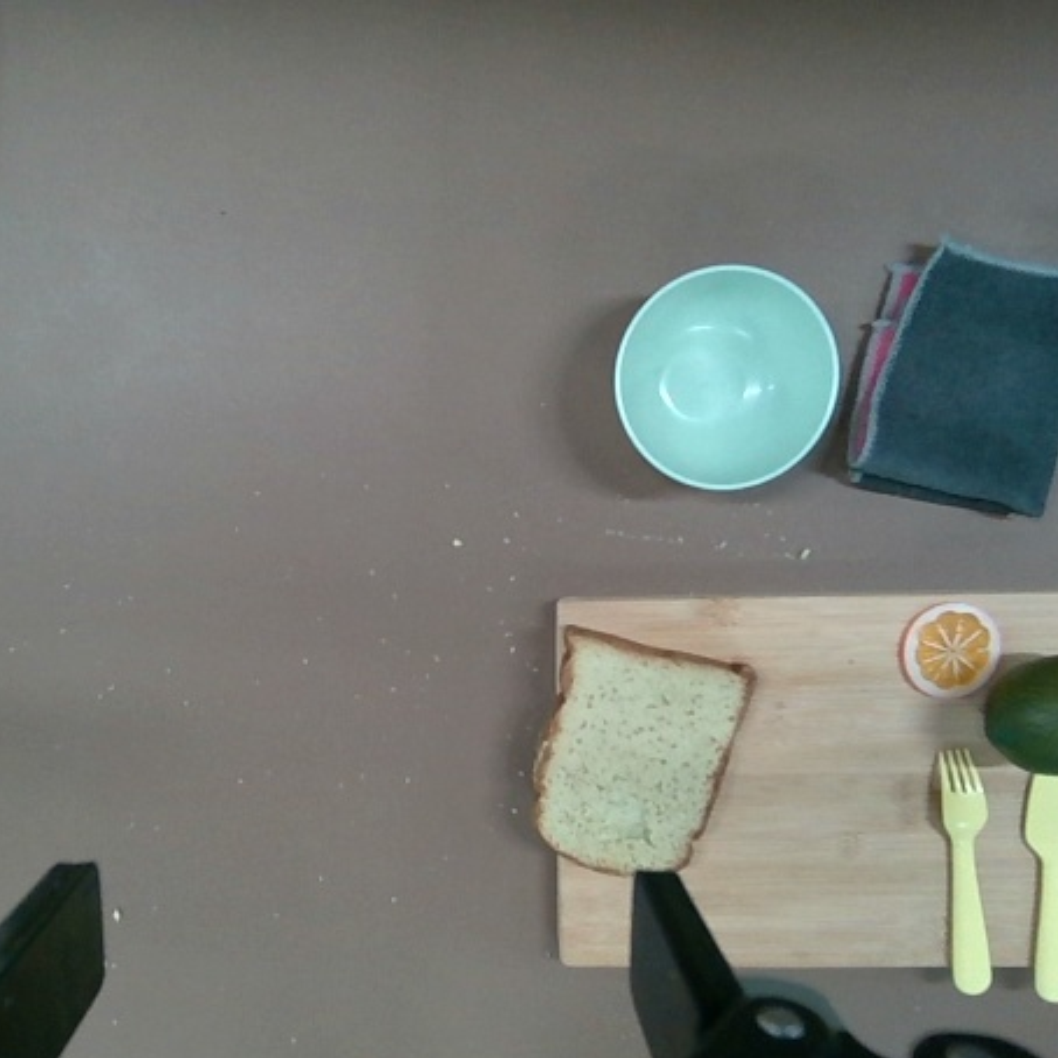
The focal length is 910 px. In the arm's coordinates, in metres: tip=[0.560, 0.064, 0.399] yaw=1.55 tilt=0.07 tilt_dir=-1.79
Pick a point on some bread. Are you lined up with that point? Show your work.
Bread: pixel (639, 739)
Where the gripper would land: (456, 593)
Gap right in the picture: about 0.109 m
Gap up in the picture: about -0.084 m
Picture right, in the arm's axes = (cos(yaw), sin(yaw)) = (cos(1.55), sin(1.55)) = (0.021, 1.000)
Picture up, in the arm's axes = (-sin(yaw), cos(yaw)) = (-1.000, 0.021)
Move = gap right * picture right + gap up * picture up = 0.109 * (0.021, 1.000) + (-0.084) * (-1.000, 0.021) = (0.086, 0.107) m
New position = tip + move = (0.560, 0.064) + (0.086, 0.107) = (0.646, 0.171) m
Distance to move = sqrt(0.086^2 + 0.107^2) = 0.137 m
Lined up (within 0.02 m)? 0.137 >= 0.02, so no
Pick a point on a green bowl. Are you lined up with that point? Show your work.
Green bowl: pixel (725, 362)
Where the gripper would land: (456, 593)
Gap right in the picture: about 0.157 m
Gap up in the picture: about 0.136 m
Picture right, in the arm's axes = (cos(yaw), sin(yaw)) = (cos(1.55), sin(1.55)) = (0.021, 1.000)
Picture up, in the arm's axes = (-sin(yaw), cos(yaw)) = (-1.000, 0.021)
Move = gap right * picture right + gap up * picture up = 0.157 * (0.021, 1.000) + 0.136 * (-1.000, 0.021) = (-0.133, 0.160) m
New position = tip + move = (0.560, 0.064) + (-0.133, 0.160) = (0.427, 0.224) m
Distance to move = sqrt((-0.133)^2 + 0.160^2) = 0.208 m
Lined up (within 0.02 m)? 0.208 >= 0.02, so no
